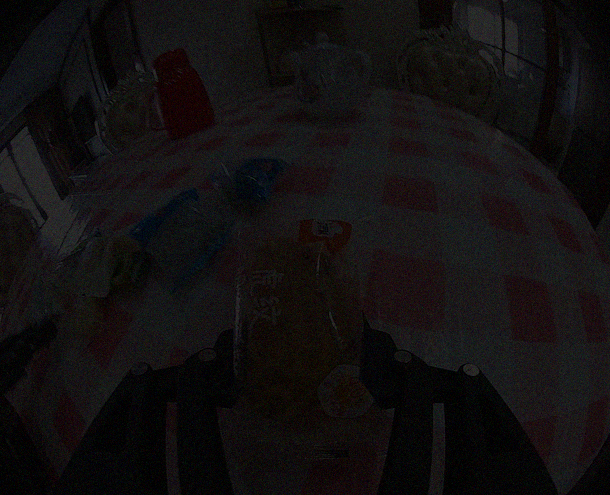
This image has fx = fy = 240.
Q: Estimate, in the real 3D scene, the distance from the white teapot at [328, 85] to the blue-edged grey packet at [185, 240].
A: 321 mm.
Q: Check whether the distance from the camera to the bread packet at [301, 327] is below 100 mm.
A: Yes.
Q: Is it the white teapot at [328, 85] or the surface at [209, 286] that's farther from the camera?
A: The white teapot at [328, 85].
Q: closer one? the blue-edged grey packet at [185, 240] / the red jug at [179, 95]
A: The blue-edged grey packet.
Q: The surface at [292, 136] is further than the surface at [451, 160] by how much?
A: 87 mm.
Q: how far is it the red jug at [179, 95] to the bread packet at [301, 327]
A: 561 mm.
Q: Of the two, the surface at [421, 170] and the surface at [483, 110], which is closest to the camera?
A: The surface at [421, 170].
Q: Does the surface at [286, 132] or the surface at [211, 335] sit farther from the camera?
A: The surface at [286, 132].
